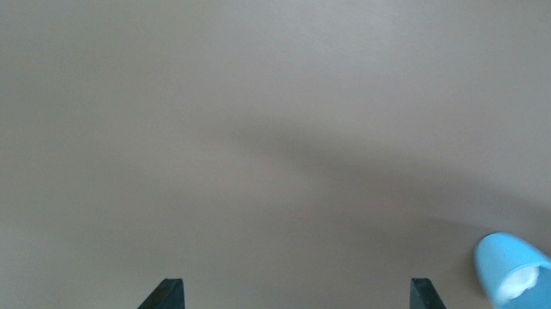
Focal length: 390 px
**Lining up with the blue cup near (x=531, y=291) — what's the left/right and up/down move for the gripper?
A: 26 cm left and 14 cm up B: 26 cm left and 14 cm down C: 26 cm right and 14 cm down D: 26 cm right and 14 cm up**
C: 26 cm right and 14 cm down

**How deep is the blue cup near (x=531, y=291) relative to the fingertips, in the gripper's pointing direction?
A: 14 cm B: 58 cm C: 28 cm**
C: 28 cm

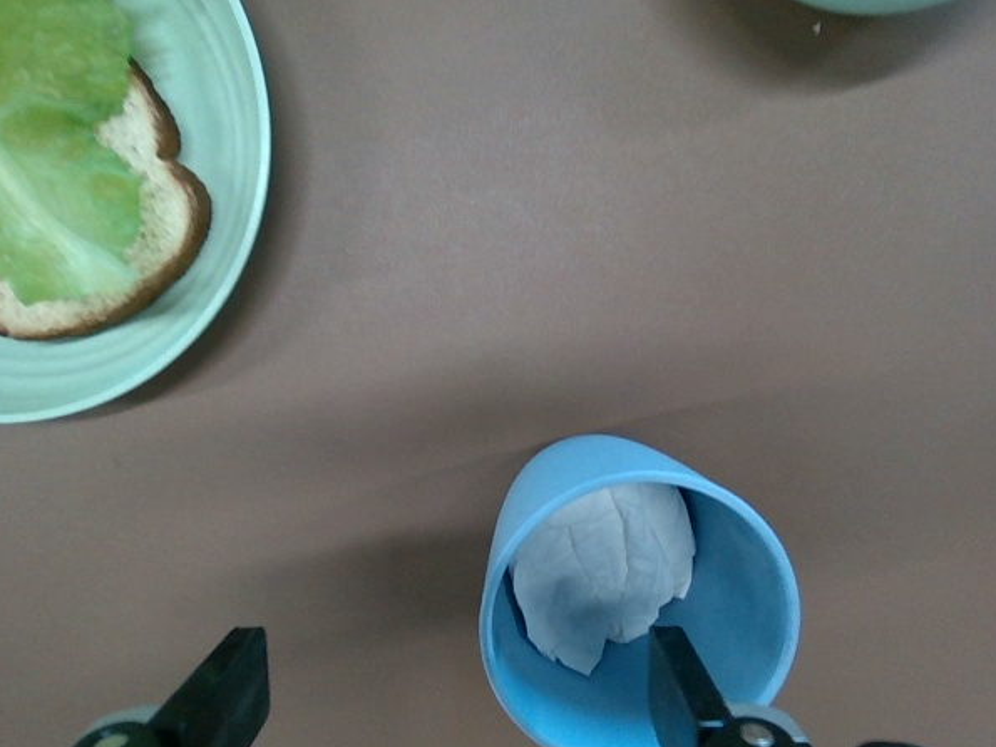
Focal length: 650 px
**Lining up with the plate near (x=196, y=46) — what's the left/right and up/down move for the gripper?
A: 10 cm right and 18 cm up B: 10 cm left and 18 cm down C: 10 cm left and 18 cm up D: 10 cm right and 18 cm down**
C: 10 cm left and 18 cm up

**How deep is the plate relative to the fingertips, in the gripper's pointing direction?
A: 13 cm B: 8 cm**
B: 8 cm

